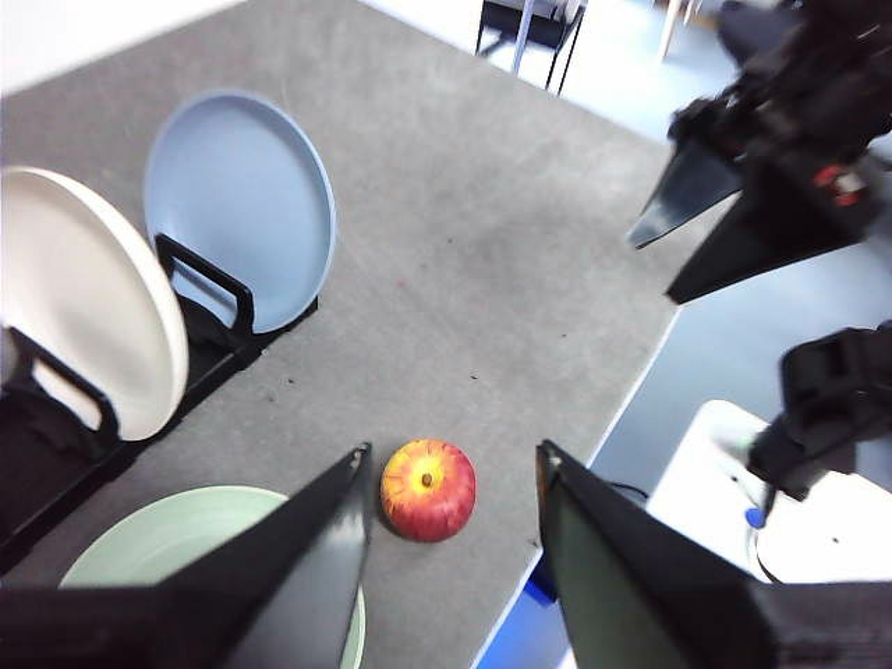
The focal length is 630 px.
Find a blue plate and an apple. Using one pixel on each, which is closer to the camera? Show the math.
Blue plate: at (237, 180), depth ≈ 54.7 cm
Apple: at (428, 481), depth ≈ 45.2 cm
Depths: 45.2 < 54.7
Closer to the camera: apple
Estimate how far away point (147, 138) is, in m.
0.735
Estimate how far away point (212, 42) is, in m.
0.880
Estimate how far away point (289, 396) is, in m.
0.550
